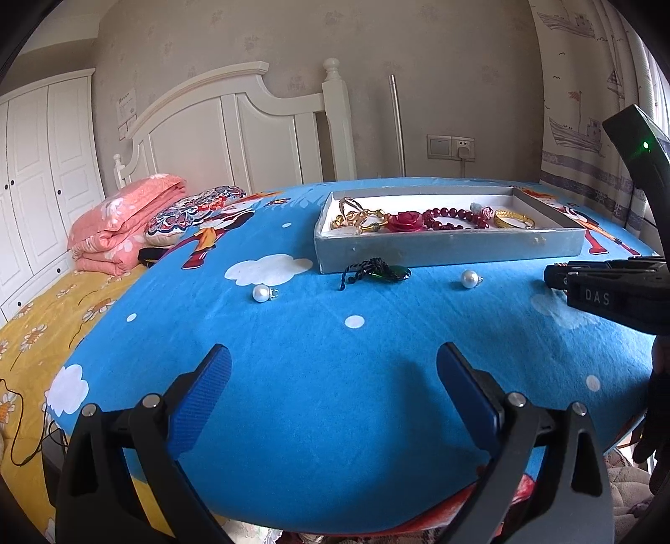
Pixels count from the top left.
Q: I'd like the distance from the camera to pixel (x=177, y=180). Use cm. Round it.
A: roughly 102 cm
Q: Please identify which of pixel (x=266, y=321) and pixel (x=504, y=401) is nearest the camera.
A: pixel (x=504, y=401)
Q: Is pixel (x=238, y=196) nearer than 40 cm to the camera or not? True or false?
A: false
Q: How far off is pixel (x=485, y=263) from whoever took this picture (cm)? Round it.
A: roughly 21 cm
